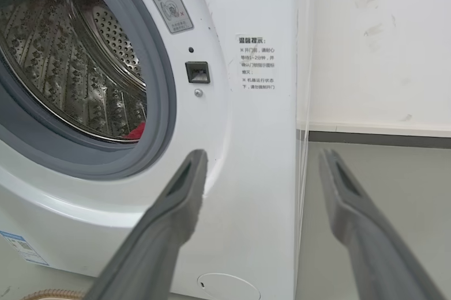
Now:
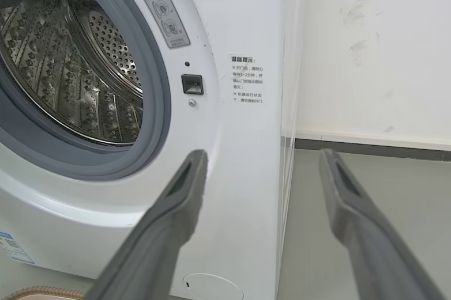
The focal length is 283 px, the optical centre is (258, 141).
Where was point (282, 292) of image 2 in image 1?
[301, 291]
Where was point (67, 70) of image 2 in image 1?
[74, 68]
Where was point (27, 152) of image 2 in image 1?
[33, 152]
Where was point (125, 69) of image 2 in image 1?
[132, 65]
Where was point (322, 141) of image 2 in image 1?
[337, 132]
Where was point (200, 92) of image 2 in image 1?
[206, 80]
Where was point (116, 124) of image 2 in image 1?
[124, 122]
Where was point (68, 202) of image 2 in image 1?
[77, 202]
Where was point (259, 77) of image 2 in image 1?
[270, 60]
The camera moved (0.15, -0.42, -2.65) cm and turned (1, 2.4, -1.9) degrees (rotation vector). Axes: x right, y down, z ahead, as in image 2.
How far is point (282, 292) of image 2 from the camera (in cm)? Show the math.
Same point in image 1: (301, 291)
Lens distortion: small
Without the rotation = (301, 291) rotated by (-1, -2.4, 1.9) degrees = (284, 298)
Disparity in y = 298 − 292 = 6 px, too small to triangulate
Estimated depth ≈ 59.5 cm
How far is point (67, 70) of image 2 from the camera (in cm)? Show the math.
Same point in image 1: (74, 68)
Lens distortion: small
Without the rotation = (74, 68) rotated by (-1, -2.4, 1.9) degrees = (60, 65)
Disparity in x = 60 − 67 = -7 px, too small to triangulate
Estimated depth ≈ 67.8 cm
